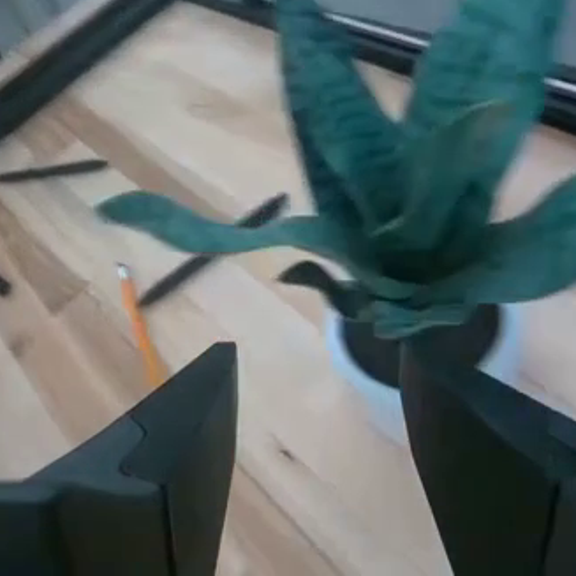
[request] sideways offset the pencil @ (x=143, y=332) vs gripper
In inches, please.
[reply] Left: 4.1 in.
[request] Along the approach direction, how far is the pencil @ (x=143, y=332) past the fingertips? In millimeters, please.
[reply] 291 mm.
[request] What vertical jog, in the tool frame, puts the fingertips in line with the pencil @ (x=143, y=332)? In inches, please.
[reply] Down: 5.8 in.
